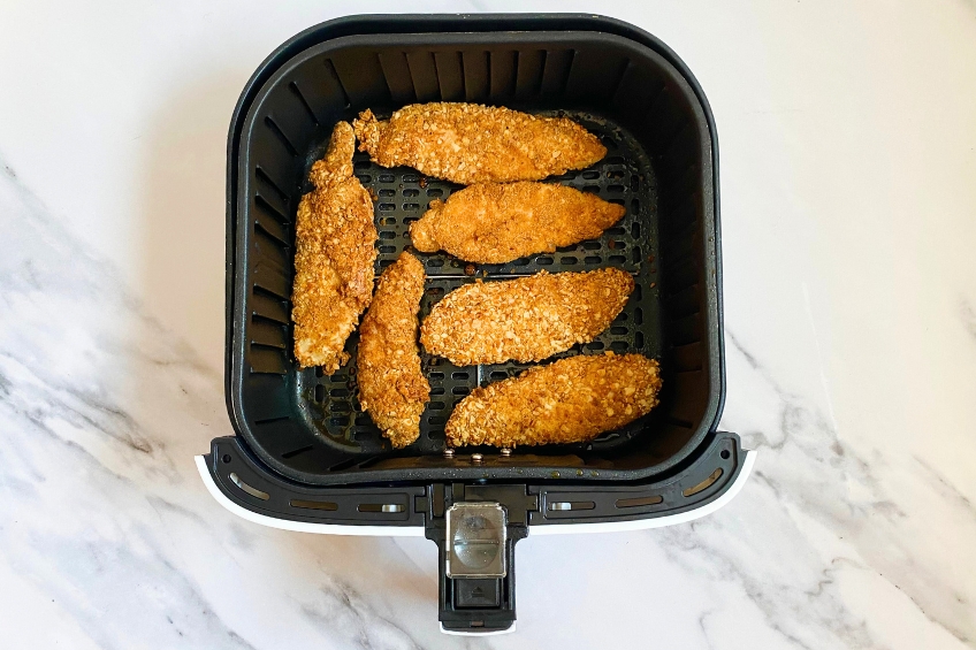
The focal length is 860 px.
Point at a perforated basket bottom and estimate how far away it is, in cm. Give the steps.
Location: (449, 274)
Endpoints: (304, 415), (656, 195)
Apparent size = sqrt((656 - 304)^2 + (415 - 195)^2) = 415 px
Real size: about 24.4 cm
Depth = focal length * real size / apparent size = 860 * 24.4 / 415 = 50.6 cm
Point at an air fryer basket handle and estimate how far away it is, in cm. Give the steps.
Location: (497, 566)
Endpoints: (474, 633), (480, 486)
Apparent size = sqrt((480 - 474)^2 + (633 - 486)^2) = 147 px
Real size: about 6.9 cm
Depth = focal length * real size / apparent size = 860 * 6.9 / 147 = 40.4 cm
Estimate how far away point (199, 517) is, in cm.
51.0
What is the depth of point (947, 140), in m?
0.517
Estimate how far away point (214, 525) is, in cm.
51.0
